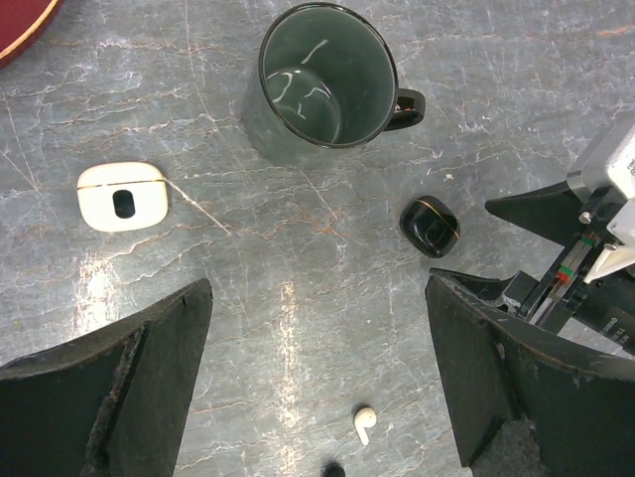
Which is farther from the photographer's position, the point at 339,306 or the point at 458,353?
the point at 339,306

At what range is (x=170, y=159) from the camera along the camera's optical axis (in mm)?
283

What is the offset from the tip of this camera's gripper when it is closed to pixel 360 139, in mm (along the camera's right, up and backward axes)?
(25, 80, -89)

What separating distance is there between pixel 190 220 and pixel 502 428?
25.0 cm

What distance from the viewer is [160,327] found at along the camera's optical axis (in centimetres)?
10.2

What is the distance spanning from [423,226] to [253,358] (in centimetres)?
17.6

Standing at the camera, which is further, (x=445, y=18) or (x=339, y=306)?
(x=445, y=18)

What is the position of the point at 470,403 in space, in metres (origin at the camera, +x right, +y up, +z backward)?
(0.040, -0.045, -0.106)

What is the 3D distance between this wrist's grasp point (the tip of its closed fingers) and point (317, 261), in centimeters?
17.1

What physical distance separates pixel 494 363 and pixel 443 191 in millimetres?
292

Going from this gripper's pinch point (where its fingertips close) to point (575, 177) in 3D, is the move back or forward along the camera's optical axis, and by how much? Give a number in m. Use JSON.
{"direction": "forward", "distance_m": 0.043}

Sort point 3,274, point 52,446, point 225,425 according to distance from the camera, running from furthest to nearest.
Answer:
point 225,425
point 3,274
point 52,446

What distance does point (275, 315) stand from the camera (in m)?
0.307

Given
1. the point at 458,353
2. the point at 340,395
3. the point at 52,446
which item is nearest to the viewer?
the point at 52,446

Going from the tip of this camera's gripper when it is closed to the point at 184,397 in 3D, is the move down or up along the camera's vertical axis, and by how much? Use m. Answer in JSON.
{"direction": "down", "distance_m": 0.030}

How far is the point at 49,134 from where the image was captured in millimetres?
257

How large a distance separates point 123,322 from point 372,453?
300 mm

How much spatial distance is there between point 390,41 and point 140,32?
0.207 m

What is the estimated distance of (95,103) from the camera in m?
0.266

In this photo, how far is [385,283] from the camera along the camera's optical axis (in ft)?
1.122

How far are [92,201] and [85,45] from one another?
11.3cm

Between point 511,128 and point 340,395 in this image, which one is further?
point 511,128

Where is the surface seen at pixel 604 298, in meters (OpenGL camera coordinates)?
(0.164, -0.034, -0.224)

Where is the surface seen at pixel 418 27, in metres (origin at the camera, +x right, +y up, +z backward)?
(0.088, 0.197, -0.359)

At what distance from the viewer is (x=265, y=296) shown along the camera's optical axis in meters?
0.305

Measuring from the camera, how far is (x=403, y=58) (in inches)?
13.88

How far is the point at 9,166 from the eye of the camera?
0.249 m
